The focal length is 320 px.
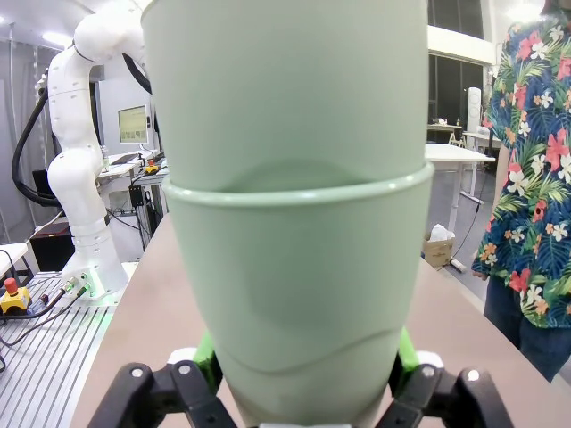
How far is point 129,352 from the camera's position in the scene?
403mm

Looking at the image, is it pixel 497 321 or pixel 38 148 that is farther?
pixel 38 148

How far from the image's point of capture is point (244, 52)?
1.82 inches

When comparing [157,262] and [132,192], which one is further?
[132,192]

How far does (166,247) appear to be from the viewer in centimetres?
74.0

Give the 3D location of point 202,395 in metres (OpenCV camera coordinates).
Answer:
(-0.024, 0.048, 0.080)

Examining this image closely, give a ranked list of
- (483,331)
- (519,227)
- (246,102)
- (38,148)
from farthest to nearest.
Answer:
(38,148) > (519,227) > (483,331) > (246,102)

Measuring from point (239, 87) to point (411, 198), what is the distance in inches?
1.57

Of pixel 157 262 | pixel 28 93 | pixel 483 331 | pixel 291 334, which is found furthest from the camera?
pixel 28 93

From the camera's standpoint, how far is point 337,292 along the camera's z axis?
6.5 cm

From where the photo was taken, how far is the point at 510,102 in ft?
1.729

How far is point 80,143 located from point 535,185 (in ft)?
3.254

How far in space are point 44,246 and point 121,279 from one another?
5.384 ft

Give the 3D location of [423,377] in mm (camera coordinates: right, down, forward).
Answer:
(44, 48, 87)

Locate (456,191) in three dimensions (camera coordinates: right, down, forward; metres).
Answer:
(1.333, -0.270, 2.221)

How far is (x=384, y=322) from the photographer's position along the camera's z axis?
75 millimetres

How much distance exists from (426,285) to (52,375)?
0.773 metres

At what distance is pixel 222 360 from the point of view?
0.090 metres

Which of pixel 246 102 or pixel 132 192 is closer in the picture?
pixel 246 102

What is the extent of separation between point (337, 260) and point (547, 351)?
0.747 m

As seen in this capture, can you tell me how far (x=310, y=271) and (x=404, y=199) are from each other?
0.078ft

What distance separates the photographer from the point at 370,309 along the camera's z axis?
0.230 feet

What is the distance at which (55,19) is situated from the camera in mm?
2589
